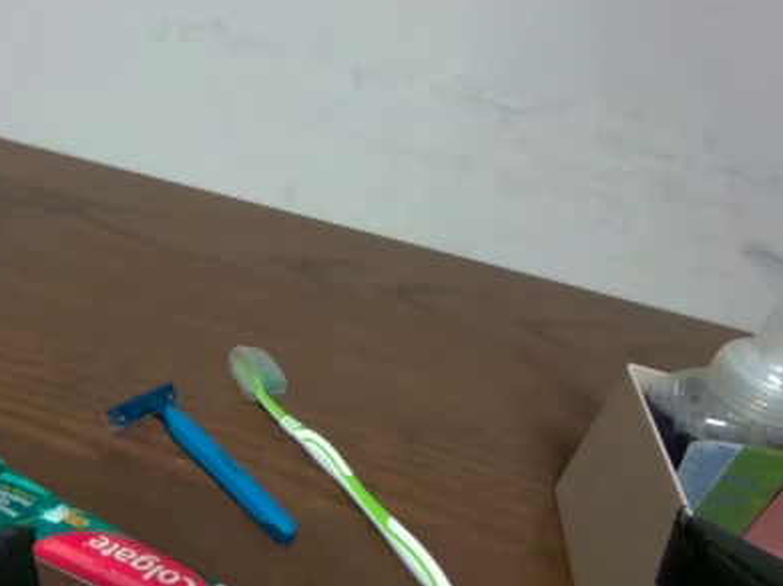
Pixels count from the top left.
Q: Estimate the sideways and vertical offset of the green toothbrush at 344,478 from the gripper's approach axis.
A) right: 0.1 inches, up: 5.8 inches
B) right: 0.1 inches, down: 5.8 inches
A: B
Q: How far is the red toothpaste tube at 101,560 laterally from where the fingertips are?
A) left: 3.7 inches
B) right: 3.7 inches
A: A
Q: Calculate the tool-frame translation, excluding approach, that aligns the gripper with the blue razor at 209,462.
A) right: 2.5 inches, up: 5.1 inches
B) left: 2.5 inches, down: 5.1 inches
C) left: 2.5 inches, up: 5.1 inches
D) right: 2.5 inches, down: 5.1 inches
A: B
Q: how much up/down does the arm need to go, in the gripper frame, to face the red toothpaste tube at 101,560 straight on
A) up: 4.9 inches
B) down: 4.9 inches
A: B
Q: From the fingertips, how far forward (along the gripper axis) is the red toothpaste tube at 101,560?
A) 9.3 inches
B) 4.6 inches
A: B
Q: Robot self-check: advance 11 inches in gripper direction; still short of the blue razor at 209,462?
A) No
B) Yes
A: A
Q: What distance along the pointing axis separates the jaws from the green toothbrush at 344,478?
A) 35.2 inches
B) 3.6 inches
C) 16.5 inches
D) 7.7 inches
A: D
